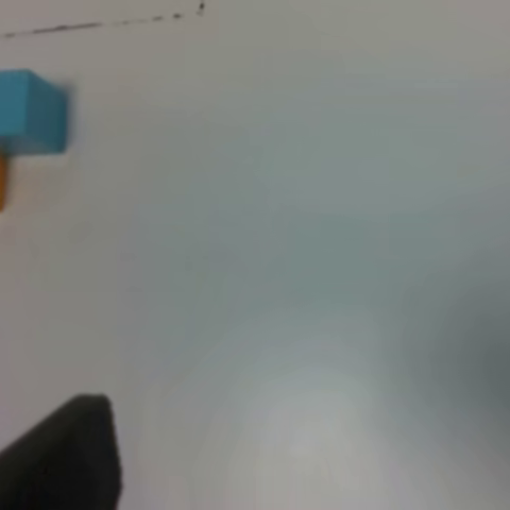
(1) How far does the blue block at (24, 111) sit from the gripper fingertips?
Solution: About 29.1 cm
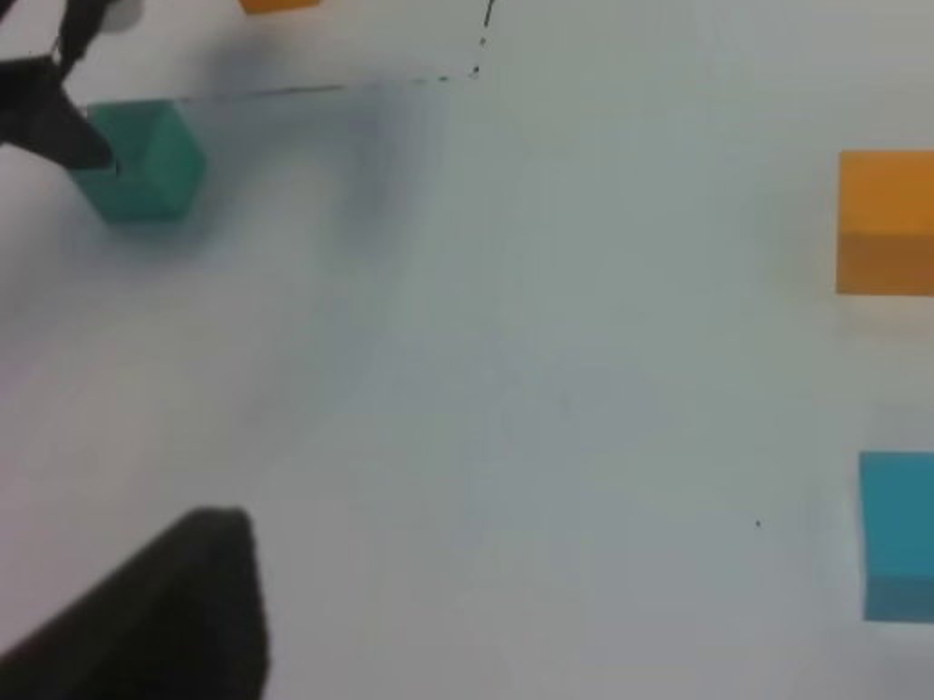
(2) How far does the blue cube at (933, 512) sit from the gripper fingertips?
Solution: About 22.5 cm
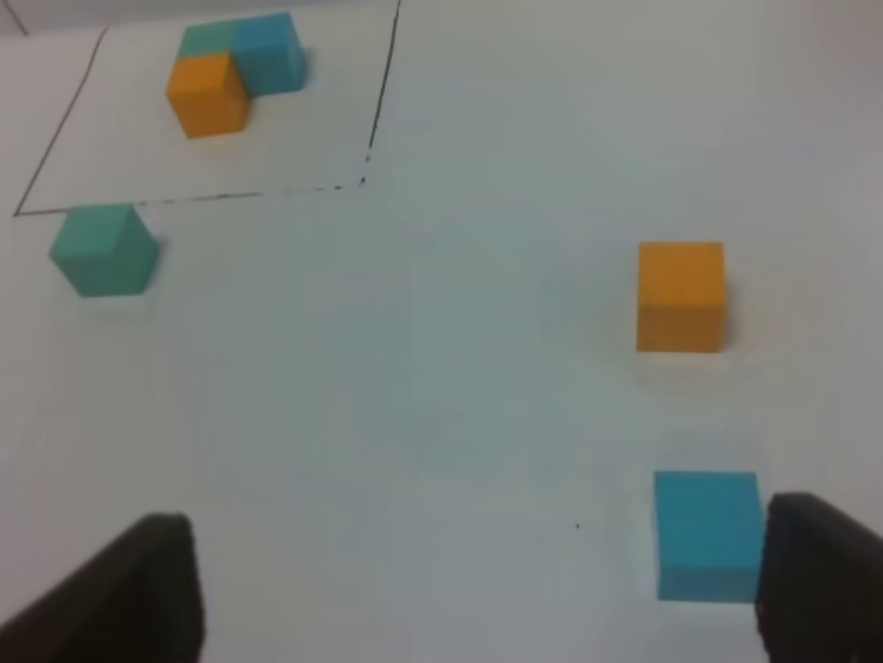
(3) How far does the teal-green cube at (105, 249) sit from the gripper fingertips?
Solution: About 38.2 cm
